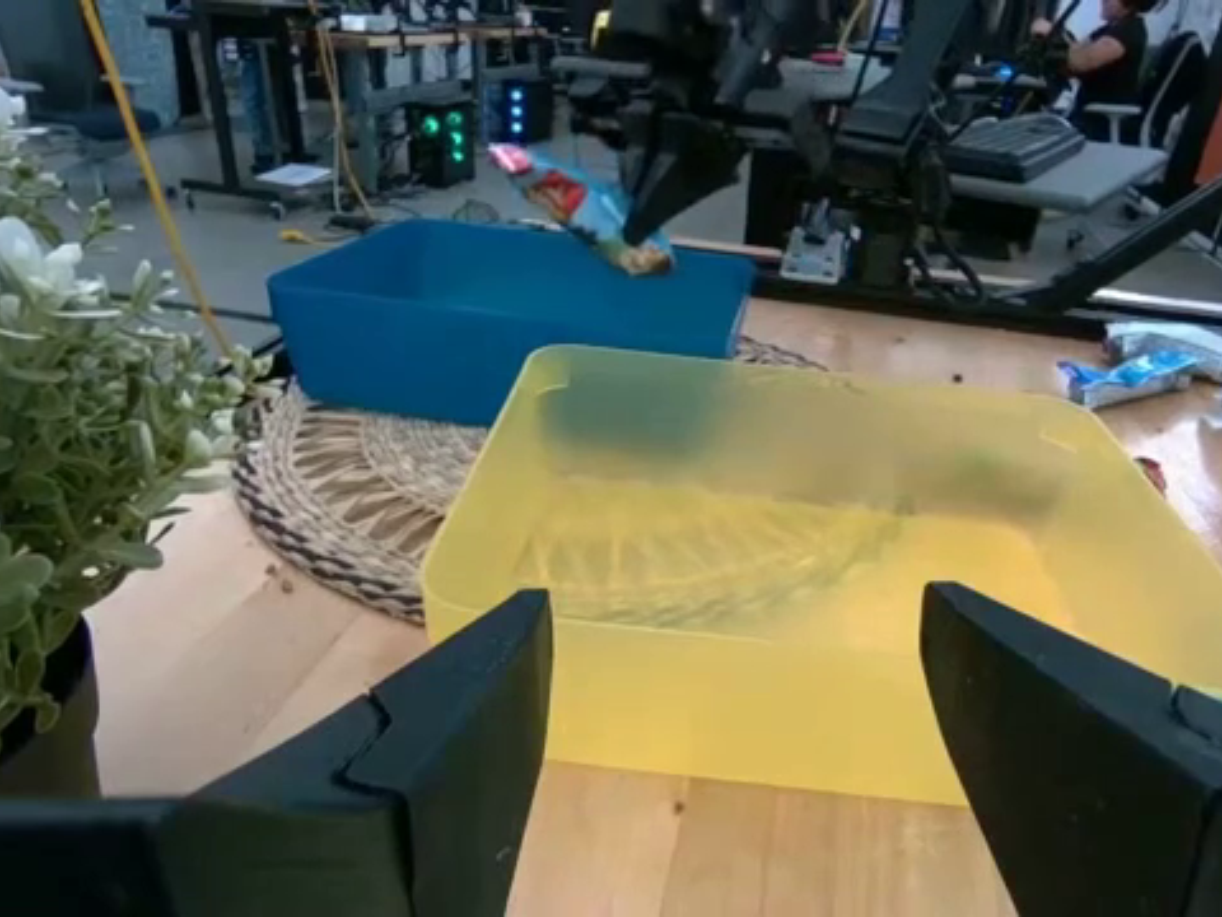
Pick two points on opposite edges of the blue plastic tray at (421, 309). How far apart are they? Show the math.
Real size ≈ 25.0 cm
Edges: (274, 306), (735, 348)
Size in the image = √((735 - 274)² + (348 - 306)²) = 463 px
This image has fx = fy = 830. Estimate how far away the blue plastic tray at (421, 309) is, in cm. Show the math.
Depth = focal length · real size / size in the image = 830 · 25.0 / 463 = 44.8 cm
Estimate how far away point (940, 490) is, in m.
0.408
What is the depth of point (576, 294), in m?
0.591
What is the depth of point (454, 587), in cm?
26.6
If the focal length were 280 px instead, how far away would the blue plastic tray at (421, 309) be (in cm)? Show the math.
Depth = focal length · real size / size in the image = 280 · 25.0 / 463 = 15.1 cm
